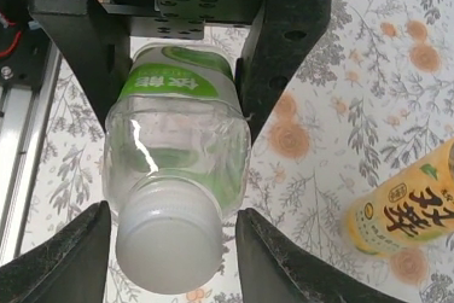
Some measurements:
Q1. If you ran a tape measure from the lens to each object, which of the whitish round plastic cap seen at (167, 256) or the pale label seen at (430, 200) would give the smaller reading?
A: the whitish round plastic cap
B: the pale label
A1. A

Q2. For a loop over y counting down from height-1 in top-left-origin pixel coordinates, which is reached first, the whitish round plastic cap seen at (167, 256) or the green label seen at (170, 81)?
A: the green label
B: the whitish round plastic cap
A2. B

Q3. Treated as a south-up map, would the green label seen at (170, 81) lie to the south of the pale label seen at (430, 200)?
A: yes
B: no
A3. A

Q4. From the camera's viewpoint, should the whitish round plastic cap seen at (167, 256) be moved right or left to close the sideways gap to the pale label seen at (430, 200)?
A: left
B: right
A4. B

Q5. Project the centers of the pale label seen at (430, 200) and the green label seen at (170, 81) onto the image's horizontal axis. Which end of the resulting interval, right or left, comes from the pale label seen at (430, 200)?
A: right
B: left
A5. A

